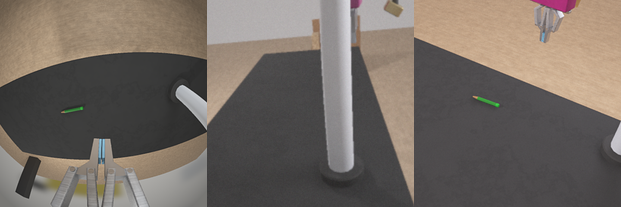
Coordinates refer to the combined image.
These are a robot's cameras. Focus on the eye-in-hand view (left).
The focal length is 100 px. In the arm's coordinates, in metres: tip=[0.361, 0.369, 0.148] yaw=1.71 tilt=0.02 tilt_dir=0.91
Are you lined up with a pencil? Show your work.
Pencil: pixel (72, 110)
Spot straight below the gripper: (102, 81)
Error right in the image: about -0.097 m
Error up in the image: about -0.092 m
Image right, in the arm's axes = (cos(yaw), sin(yaw)) = (cos(1.71), sin(1.71)) = (-0.139, 0.990)
Image up, in the arm's axes = (-sin(yaw), cos(yaw)) = (-0.990, -0.139)
Move = error right * image right + error up * image up = -0.097 * (-0.139, 0.990) + (-0.092) * (-0.990, -0.139) = (0.105, -0.083) m
Goal = tip + move = (0.361, 0.369) + (0.105, -0.083) = (0.466, 0.286) m
Length of the move = sqrt(0.105^2 + (-0.083)^2) = 0.134 m
Lined up (within 0.02 m)? 0.134 >= 0.02, so no
